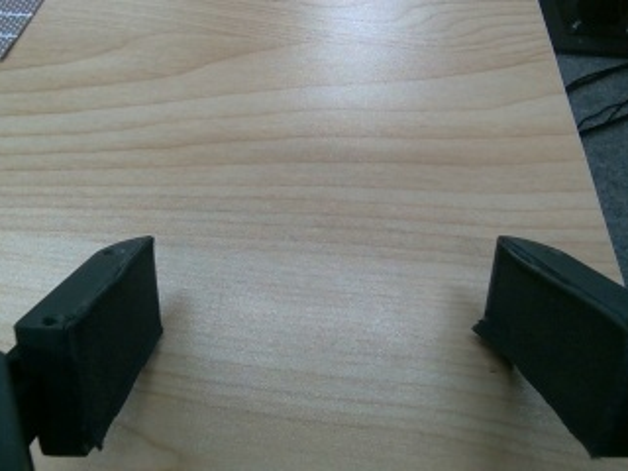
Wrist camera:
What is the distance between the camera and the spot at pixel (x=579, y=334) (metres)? 0.067
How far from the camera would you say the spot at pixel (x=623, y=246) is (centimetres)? 95.5
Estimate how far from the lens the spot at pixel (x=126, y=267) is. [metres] 0.073
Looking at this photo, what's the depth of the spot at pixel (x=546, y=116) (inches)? 5.4
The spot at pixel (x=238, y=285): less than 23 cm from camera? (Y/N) Y
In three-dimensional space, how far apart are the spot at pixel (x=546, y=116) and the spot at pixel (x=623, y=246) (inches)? 39.8
